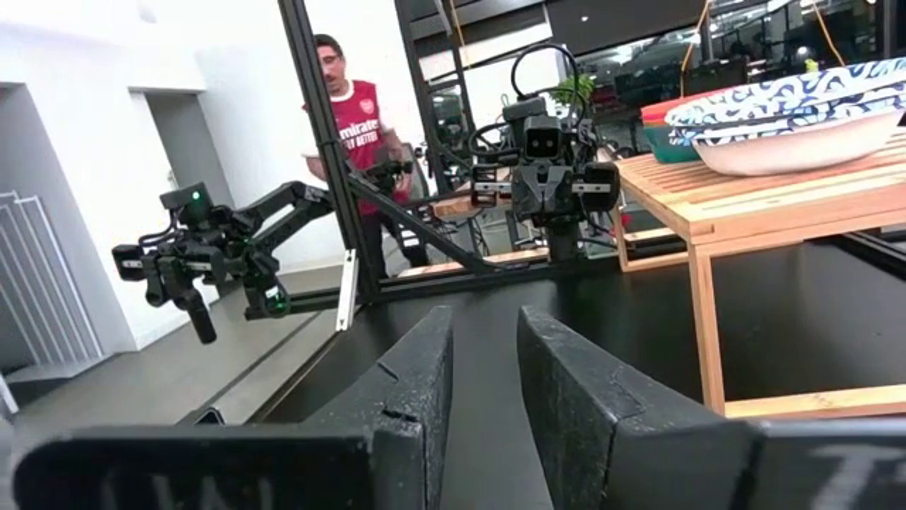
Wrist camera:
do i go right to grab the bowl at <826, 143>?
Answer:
Yes
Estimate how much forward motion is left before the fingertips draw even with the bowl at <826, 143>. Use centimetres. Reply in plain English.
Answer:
Projected onto the approach axis, the distance from the fingertips to the bowl at <826, 143> comes to 26.1 cm.
